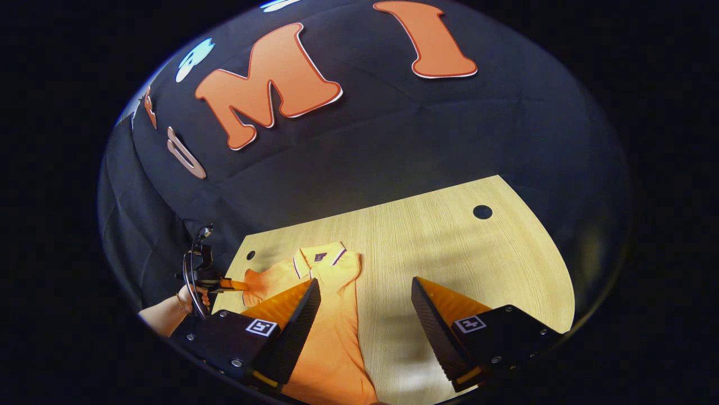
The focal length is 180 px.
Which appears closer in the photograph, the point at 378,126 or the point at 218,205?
the point at 378,126

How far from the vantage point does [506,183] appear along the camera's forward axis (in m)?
0.433

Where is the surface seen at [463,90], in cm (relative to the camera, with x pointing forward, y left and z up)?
(27.8, -23.5, 30.2)

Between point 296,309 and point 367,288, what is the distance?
31.0 cm

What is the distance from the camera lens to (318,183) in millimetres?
521

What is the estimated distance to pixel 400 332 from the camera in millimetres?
256

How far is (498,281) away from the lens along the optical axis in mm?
252

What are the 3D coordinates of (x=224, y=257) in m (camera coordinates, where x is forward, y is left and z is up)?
(0.745, 0.743, -0.315)

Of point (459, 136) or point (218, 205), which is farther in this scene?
point (218, 205)

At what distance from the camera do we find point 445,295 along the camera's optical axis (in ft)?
0.348

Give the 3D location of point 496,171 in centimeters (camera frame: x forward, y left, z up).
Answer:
(45.8, -44.5, 13.2)

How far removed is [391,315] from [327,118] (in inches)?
19.46

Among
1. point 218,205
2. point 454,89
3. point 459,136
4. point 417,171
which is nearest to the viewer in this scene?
point 454,89

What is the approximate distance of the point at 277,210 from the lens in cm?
62.0

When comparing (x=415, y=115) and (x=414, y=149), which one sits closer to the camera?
(x=415, y=115)

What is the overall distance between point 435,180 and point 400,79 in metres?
0.340

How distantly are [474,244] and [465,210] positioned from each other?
0.126 m

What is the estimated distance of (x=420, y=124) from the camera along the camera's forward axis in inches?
14.51

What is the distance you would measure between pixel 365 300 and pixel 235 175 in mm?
568

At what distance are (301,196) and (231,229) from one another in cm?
42.4

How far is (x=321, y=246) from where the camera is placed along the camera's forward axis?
20.76 inches

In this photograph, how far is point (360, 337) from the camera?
0.890ft

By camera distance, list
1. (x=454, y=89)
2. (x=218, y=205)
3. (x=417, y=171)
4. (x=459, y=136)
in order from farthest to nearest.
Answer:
1. (x=218, y=205)
2. (x=417, y=171)
3. (x=459, y=136)
4. (x=454, y=89)
